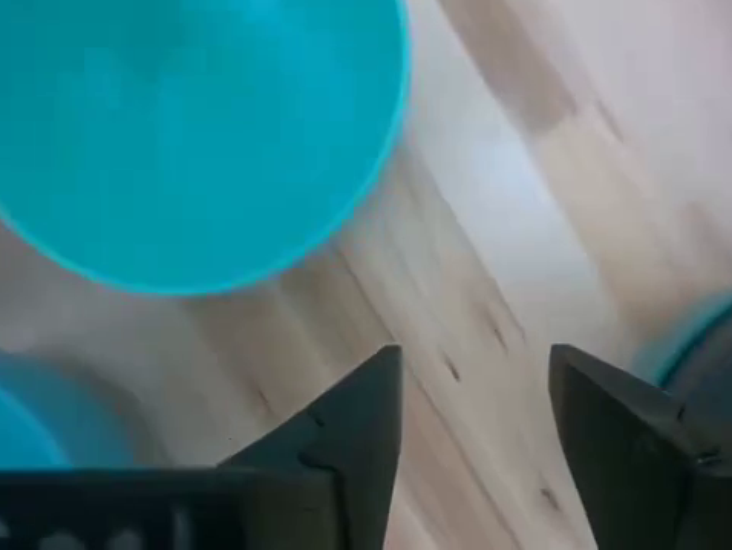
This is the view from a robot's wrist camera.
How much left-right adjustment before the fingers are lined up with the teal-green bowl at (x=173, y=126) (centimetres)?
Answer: Left 12.3 centimetres.
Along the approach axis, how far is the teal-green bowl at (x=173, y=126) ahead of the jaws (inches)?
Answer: 5.1 inches.
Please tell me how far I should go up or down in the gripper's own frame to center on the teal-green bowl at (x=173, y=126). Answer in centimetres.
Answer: Up 4.2 centimetres.
